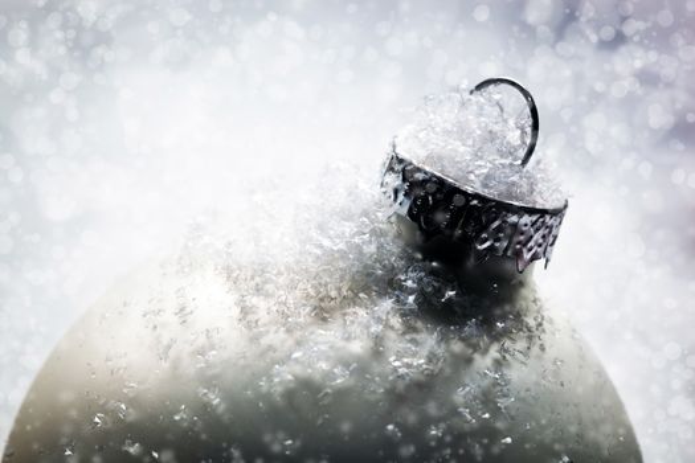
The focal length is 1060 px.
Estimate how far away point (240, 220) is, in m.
0.129
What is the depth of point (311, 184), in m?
0.131
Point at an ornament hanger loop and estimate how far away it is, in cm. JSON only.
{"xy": [530, 110], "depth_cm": 12.6}
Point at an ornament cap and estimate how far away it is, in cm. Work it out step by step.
Location: (474, 207)
Opposite edges: (384, 173), (556, 236)
Size in the image = sqrt((556 - 384)^2 + (236 - 173)^2) = 183 px
Physical size ≈ 2.1 cm
Distance from the camera = focal length * physical size / size in the image = 1060 * 2.1 / 183 = 12.2 cm
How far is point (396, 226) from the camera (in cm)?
12.4
